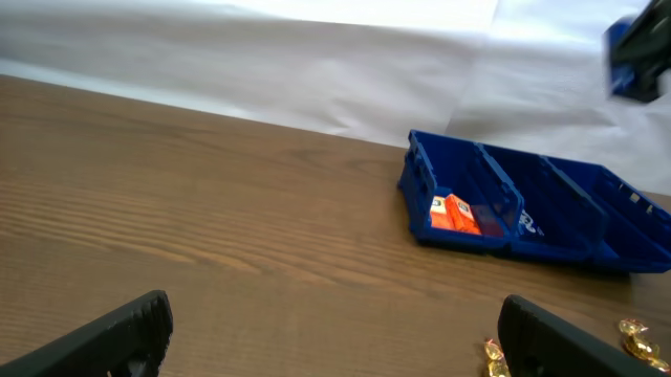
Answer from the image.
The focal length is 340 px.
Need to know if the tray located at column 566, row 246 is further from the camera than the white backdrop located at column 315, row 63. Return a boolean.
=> false
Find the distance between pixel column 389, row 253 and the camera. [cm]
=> approx. 37.8 cm
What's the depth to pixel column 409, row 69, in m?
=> approx. 0.547 m
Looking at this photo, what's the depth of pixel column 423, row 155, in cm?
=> approx. 41.0 cm
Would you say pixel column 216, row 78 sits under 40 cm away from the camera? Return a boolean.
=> false
